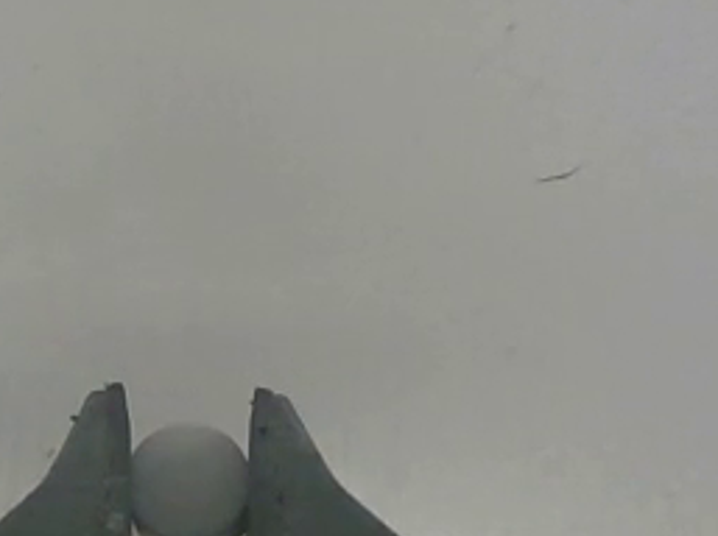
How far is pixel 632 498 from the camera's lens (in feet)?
0.974

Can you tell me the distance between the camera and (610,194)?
12.49 inches

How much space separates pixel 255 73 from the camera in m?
0.309

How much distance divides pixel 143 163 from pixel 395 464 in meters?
0.106

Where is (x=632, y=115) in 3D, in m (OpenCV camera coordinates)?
(0.077, -0.043, 0.325)

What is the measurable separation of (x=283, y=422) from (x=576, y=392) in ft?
0.599

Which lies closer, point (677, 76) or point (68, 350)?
point (68, 350)

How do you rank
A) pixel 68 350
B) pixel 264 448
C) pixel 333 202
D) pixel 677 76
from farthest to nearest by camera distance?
pixel 677 76 → pixel 333 202 → pixel 68 350 → pixel 264 448

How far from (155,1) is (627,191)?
0.144m

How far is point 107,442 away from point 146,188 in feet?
0.601

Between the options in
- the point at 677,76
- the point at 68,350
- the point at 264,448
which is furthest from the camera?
the point at 677,76

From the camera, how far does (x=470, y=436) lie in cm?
29.4

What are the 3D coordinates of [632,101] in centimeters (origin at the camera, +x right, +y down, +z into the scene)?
(7.7, -4.7, 32.6)

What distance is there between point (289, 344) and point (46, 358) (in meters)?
0.065

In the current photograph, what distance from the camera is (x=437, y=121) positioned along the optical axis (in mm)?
314

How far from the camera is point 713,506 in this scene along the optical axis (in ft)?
0.984

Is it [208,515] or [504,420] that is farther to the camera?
[504,420]

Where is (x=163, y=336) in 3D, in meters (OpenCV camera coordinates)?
(-0.052, 0.018, 0.286)

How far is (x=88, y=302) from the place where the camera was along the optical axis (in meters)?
0.285

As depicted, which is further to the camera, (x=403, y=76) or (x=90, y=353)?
(x=403, y=76)

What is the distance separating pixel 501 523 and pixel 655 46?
145 mm

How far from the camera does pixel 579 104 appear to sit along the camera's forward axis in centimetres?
32.3

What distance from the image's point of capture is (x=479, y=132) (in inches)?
12.42
